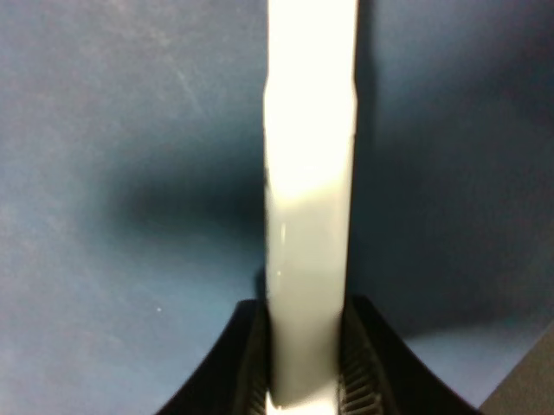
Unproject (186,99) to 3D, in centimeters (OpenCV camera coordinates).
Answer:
(-1.8, -2.0, 9.8)

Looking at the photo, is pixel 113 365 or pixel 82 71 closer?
pixel 82 71

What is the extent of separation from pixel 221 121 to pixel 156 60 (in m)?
0.016

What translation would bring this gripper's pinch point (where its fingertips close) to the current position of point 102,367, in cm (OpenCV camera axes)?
(-4.7, 0.9, 0.7)

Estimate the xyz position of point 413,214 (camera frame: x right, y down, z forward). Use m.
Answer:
(0.026, 0.001, 0.105)

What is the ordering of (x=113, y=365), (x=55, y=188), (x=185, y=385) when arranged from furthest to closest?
(x=113, y=365)
(x=55, y=188)
(x=185, y=385)

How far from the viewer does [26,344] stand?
0.426ft

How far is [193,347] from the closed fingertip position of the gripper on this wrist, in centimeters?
2.4

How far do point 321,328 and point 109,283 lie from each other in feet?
0.163

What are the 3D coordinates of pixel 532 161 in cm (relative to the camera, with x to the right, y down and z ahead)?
(4.6, -0.9, 9.7)

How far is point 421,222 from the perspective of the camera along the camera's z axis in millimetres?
105

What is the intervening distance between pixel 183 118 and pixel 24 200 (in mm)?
40

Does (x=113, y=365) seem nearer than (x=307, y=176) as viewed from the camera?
No

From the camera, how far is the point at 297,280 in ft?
0.321

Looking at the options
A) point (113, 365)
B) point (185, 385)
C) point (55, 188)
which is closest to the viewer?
point (185, 385)

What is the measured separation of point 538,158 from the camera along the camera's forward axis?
0.097 metres

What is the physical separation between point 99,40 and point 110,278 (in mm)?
52

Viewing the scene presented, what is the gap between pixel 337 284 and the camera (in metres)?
0.099

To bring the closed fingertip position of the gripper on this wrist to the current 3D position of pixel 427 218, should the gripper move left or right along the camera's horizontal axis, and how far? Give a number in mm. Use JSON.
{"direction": "right", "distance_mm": 26}

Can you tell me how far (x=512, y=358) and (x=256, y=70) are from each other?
0.084 metres

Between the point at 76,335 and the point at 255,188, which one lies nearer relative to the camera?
the point at 255,188

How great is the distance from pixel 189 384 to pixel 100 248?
41mm

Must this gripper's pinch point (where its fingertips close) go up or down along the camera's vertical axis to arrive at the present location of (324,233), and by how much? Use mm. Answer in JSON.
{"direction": "up", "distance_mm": 26}

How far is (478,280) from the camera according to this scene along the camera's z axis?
0.110 m

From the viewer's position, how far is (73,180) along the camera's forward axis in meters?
0.108

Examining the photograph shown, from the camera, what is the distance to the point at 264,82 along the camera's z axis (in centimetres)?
9.4

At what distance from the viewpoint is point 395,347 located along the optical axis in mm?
91
